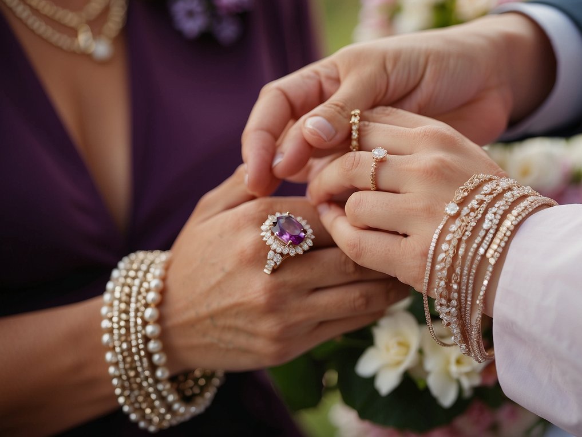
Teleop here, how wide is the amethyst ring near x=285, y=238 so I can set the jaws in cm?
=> 2.1 cm
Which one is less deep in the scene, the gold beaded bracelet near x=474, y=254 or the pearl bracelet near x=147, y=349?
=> the gold beaded bracelet
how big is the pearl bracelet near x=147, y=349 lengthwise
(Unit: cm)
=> 7.8 cm
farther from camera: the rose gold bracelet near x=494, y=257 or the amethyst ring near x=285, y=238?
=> the amethyst ring
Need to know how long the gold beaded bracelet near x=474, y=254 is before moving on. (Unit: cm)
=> 6.5 cm
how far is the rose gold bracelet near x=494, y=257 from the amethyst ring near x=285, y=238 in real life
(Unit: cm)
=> 9.0 cm
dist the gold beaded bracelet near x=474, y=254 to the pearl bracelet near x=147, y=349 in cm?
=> 15.7 cm
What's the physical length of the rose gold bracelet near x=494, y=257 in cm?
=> 6.1 cm
